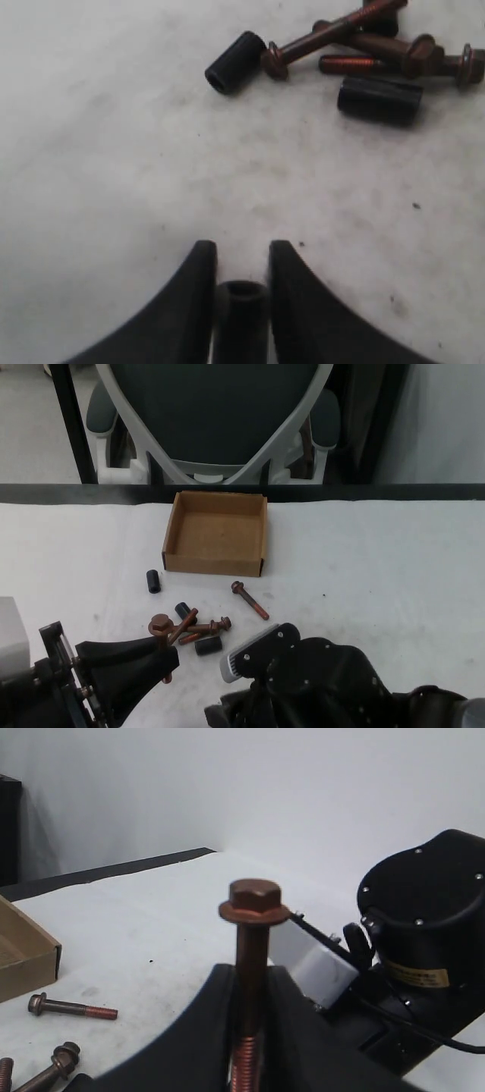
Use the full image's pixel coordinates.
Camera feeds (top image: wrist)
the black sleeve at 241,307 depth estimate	4 inches
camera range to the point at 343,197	6 inches
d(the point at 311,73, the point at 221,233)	4 inches
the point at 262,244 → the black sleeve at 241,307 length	2 inches
